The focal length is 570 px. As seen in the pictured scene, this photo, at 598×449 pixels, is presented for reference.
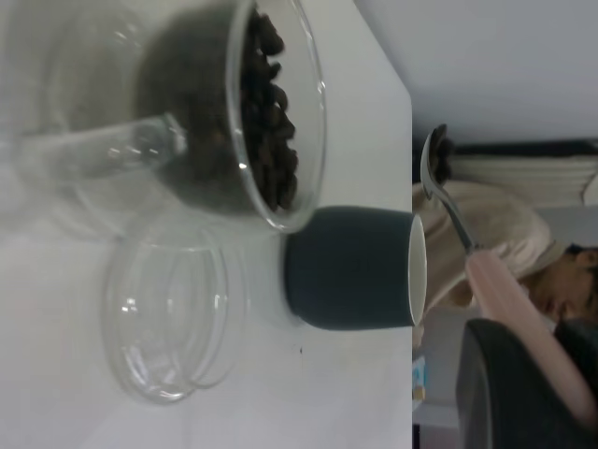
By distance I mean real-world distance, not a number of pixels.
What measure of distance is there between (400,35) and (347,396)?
437 millimetres

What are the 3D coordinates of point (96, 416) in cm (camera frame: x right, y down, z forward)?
(-8.2, 7.3, 22.7)

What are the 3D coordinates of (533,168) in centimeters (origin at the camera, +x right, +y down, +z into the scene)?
(48.8, -13.4, 123.6)

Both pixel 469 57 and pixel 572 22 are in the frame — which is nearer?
pixel 572 22

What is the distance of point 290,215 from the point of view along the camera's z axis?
216mm

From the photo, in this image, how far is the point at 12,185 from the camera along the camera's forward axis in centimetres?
18.9

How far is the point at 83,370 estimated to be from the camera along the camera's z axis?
8.68 inches

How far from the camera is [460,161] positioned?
127.5cm

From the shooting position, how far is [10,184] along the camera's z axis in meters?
0.19

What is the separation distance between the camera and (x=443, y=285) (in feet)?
4.11

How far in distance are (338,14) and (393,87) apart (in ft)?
0.88

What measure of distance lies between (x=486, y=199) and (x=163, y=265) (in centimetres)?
107.7

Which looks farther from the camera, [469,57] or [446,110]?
[446,110]

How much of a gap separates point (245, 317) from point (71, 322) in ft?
0.47

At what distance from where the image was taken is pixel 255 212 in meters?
0.20

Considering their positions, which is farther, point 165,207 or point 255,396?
point 255,396

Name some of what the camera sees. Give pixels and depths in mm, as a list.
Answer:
- person (561,281): 1243 mm

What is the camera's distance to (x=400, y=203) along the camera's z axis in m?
0.85
